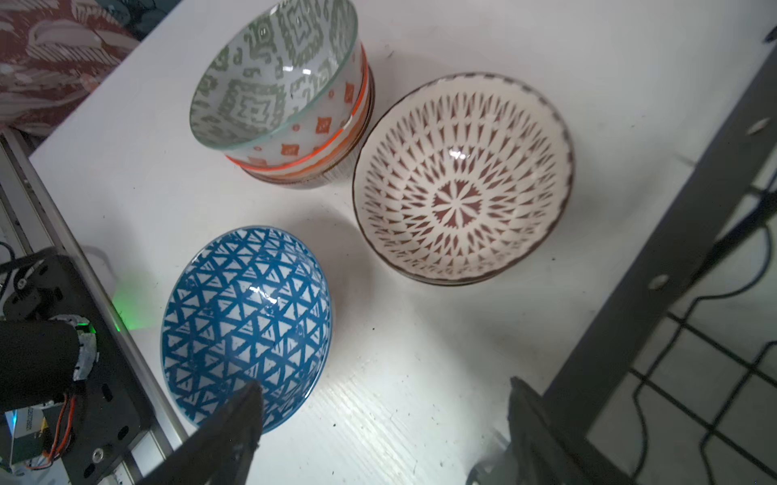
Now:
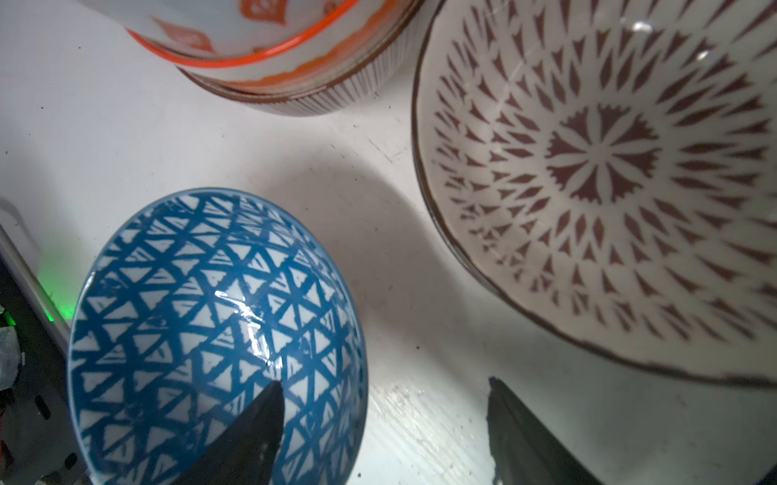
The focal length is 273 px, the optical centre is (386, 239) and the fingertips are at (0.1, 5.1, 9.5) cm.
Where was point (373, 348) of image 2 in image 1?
[345, 332]
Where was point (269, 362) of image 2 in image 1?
[275, 343]
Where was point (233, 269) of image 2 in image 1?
[256, 280]
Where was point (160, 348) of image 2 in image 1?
[208, 329]
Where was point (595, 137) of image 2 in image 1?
[454, 195]
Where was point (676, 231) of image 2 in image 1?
[486, 238]
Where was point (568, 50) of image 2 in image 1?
[436, 155]
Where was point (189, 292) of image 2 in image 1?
[228, 295]
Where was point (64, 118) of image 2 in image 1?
[149, 194]
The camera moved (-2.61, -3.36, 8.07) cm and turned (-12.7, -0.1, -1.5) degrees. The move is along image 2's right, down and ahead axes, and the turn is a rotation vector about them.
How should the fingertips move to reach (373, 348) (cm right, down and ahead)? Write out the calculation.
Same point in image 1: (345, 332)
Lens distortion: small
Corrected for the turn = (345, 332) rotated by (12.7, 0.1, 1.5) degrees = (346, 267)
Parallax in y = 267 - 348 = -81 px
Pixels from centre = 267 - 239 = 28 px
Depth = (focal length * move down - pixels from centre * move ahead) / parallax = (273 * (-3.36) - 28 * 8.07) / (-81) = (-917.28 - 225.96) / (-81) = -1143.24 / (-81) = 14.1 cm
Right of the camera ≈ -0.7 cm
Down from the camera ≈ 5.2 cm
From the fingertips = (right, down, depth) - fingertips = (-0.7, 5.2, 14.1) - (0.1, 5.1, 9.5) = (-0.8, 0.1, 4.6) cm
Between the fingers? no
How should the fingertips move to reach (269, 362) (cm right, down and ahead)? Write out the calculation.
Same point in image 1: (275, 343)
Lens distortion: small
Corrected for the turn = (275, 343) rotated by (12.7, 0.1, 1.5) degrees = (280, 275)
Parallax in y = 275 - 362 = -87 px
Pixels from centre = 275 - 239 = 36 px
Depth = (focal length * move down - pixels from centre * move ahead) / parallax = (273 * (-3.36) - 36 * 8.07) / (-87) = (-917.28 - 290.52) / (-87) = -1207.8 / (-87) = 13.9 cm
Right of the camera ≈ -6.0 cm
Down from the camera ≈ 5.9 cm
From the fingertips = (right, down, depth) - fingertips = (-6.0, 5.9, 13.9) - (0.1, 5.1, 9.5) = (-6.1, 0.8, 4.4) cm
Between the fingers? no
